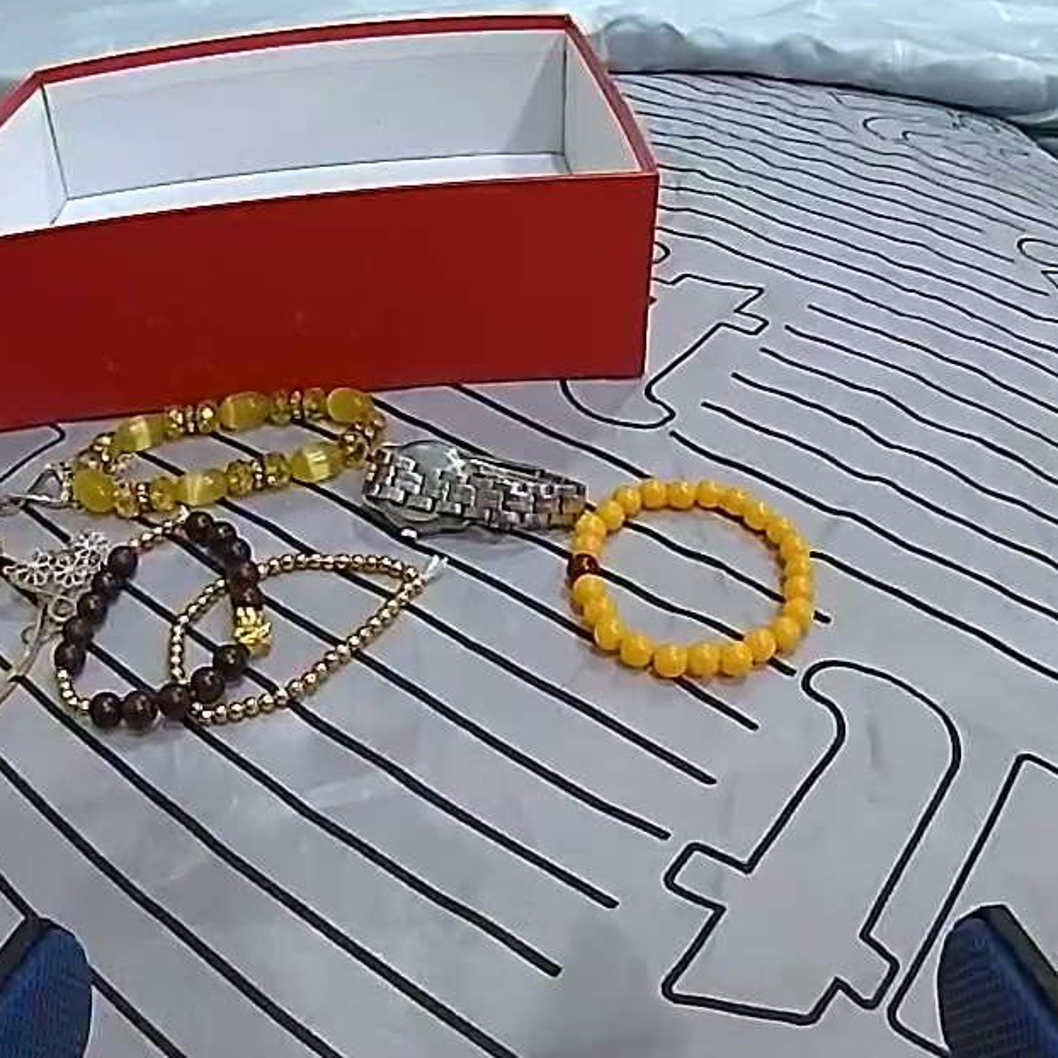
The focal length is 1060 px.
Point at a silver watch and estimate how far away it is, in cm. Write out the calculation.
Pixel: (473, 494)
Opposite edges: (363, 487), (586, 490)
Apparent size = sqrt((586 - 363)**2 + (490 - 487)**2) = 223 px
Real size ~ 5.7 cm
Distance from the camera = focal length * real size / apparent size = 1060 * 5.7 / 223 = 27.1 cm
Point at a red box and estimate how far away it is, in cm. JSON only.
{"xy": [274, 318], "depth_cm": 28.3}
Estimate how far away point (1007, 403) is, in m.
0.304
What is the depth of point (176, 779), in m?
0.214
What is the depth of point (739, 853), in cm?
20.1
